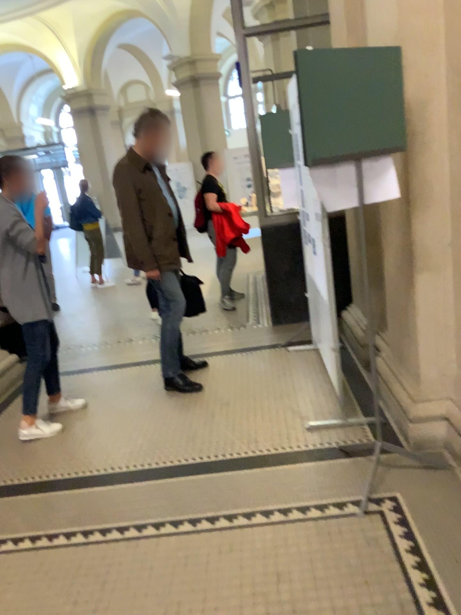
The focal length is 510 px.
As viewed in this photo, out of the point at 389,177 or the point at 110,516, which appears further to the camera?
the point at 110,516

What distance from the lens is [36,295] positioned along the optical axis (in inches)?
121

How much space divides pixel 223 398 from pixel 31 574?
161 centimetres

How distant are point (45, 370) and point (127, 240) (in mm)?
1008

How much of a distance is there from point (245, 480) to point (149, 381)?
1.62 metres

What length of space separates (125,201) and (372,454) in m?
2.22

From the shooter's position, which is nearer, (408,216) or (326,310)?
(408,216)

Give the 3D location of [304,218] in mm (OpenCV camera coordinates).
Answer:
(378, -447, 2613)

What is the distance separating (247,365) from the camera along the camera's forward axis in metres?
3.96

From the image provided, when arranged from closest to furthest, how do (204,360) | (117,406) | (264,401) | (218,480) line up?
(218,480), (264,401), (117,406), (204,360)

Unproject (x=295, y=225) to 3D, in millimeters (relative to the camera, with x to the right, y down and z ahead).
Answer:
(555, -693, 4414)

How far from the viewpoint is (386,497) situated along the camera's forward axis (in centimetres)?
217

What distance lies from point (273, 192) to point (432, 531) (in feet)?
8.88

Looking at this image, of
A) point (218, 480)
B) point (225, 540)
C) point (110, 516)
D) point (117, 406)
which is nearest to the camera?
point (225, 540)

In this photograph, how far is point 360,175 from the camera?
2.07 m

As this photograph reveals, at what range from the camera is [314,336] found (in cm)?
333

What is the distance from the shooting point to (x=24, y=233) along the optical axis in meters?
2.99

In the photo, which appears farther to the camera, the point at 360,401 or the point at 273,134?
the point at 273,134

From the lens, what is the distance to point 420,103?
2.17 metres

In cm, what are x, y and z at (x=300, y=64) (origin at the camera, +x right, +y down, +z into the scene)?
(25, -88, 186)

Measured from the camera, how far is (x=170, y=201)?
3615 mm

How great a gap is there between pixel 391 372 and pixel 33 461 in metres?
2.10

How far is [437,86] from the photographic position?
2.13 m
